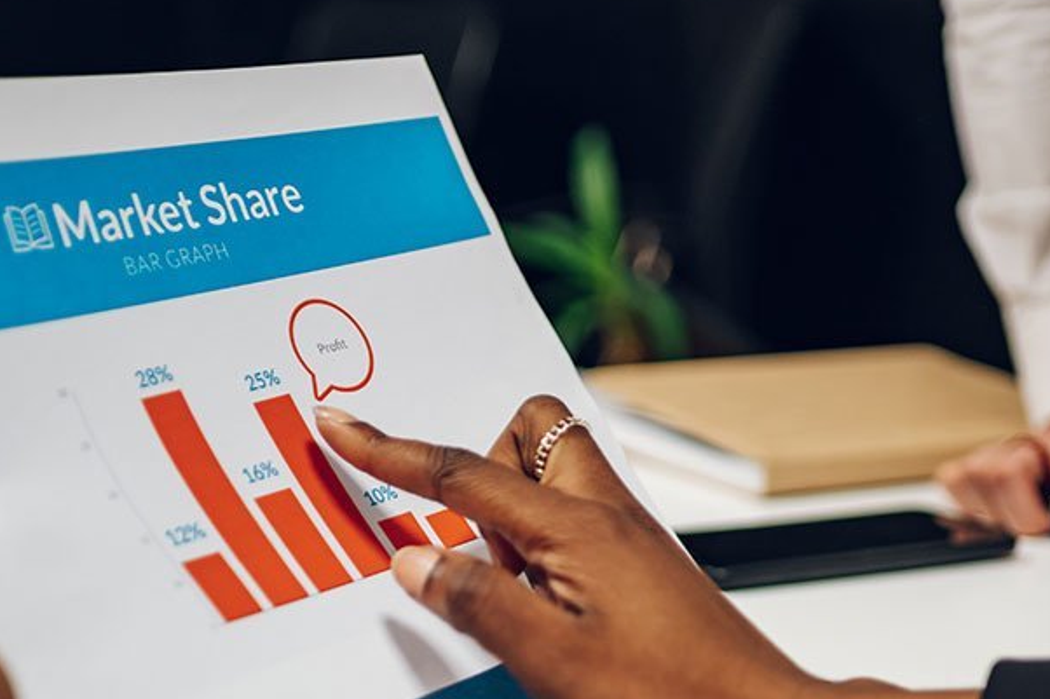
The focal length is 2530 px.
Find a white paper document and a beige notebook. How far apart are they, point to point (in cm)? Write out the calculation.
White paper document: pixel (149, 379), depth ≈ 71.1 cm
Beige notebook: pixel (813, 413), depth ≈ 118.6 cm
Difference across the image ≈ 23.8 cm
Depth difference = 118.6 - 71.1 = 47.5 cm
Distance = √(difference across the image² + depth difference²) = √(23.8² + 47.5²) = 53.1 cm
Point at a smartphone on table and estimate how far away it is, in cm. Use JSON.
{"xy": [841, 548], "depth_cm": 100.7}
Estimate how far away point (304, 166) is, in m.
0.78
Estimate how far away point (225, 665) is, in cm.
69.1
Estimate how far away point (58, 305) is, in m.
0.70
